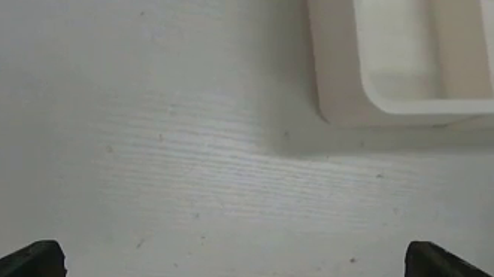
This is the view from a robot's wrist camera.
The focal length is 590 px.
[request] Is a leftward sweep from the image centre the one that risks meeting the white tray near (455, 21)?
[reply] No.
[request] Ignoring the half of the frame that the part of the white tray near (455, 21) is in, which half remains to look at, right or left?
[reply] Left.
